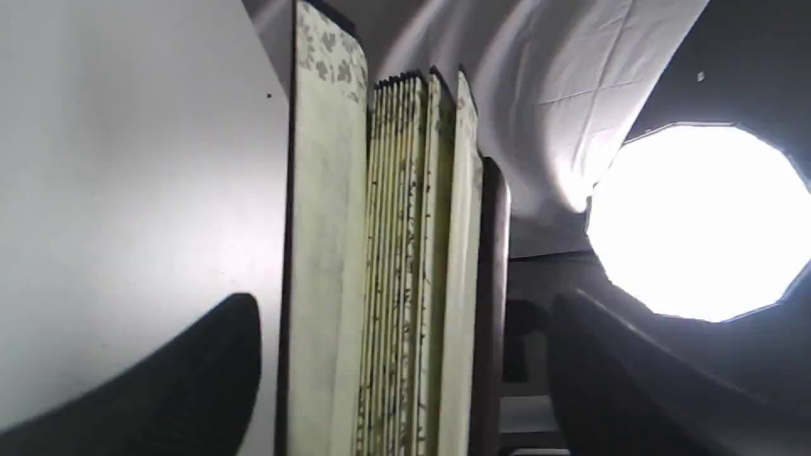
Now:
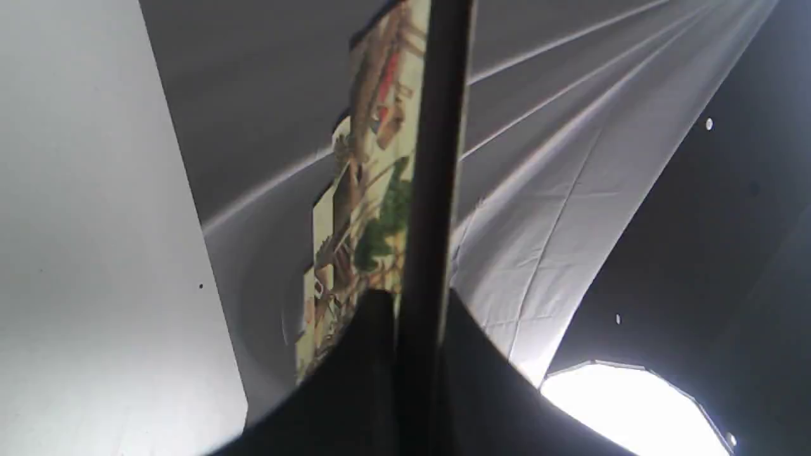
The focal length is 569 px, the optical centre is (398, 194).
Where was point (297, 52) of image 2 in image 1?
out of view
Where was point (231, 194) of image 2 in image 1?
out of view
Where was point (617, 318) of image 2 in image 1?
[700, 75]
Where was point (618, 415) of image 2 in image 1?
[699, 172]
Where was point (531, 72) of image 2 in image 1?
out of view
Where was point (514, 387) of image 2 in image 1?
on the gripper
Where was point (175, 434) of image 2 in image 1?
[269, 241]
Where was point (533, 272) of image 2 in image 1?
[617, 34]
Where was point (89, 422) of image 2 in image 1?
[174, 248]
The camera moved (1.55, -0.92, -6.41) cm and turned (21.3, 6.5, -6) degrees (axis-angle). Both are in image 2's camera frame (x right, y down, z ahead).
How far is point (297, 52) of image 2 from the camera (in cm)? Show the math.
Same point in image 1: out of view, so can't triangulate
Depth by eye: about 114.6 cm
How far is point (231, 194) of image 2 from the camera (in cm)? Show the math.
Same point in image 1: out of view, so can't triangulate
Depth by eye: about 132.0 cm
